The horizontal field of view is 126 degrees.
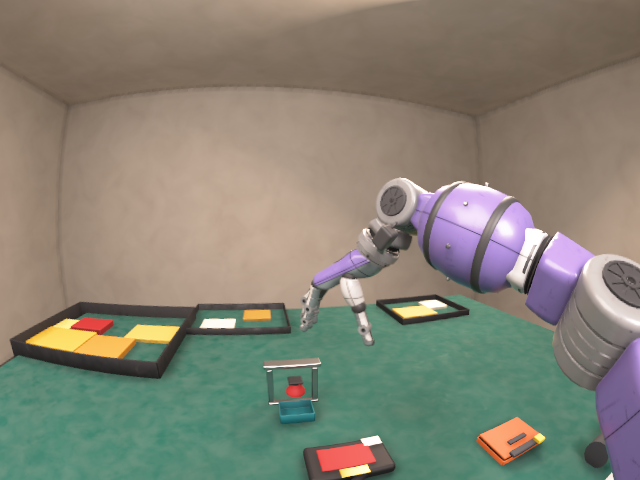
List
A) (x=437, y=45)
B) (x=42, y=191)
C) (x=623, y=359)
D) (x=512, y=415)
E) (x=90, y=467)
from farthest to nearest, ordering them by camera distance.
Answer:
(x=42, y=191) → (x=437, y=45) → (x=512, y=415) → (x=90, y=467) → (x=623, y=359)

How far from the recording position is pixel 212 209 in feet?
9.04

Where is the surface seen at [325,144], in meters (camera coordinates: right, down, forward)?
(0.058, -1.001, 2.928)

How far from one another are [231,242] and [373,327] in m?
2.06

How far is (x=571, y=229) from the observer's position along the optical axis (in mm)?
2001

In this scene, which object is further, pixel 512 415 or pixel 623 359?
pixel 512 415

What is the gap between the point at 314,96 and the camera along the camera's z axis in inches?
112.70

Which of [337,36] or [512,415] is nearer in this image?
[512,415]

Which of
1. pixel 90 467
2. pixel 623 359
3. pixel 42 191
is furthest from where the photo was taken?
pixel 42 191

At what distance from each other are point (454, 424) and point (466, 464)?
126 mm

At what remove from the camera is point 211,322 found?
1.10 m

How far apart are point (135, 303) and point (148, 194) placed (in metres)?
1.18

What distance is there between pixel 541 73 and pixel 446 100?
1.23 metres

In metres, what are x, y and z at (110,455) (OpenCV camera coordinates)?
(-0.393, 0.405, 0.334)

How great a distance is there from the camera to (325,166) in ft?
9.67

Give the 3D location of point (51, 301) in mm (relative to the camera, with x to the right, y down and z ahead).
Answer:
(-2971, 681, 2181)

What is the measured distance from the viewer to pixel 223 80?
2.52 metres

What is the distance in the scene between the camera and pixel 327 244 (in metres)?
3.01

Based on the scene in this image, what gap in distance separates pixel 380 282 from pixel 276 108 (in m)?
2.20

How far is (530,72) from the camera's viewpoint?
1.86m

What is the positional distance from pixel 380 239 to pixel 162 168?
115.78 inches

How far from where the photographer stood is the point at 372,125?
3012 mm
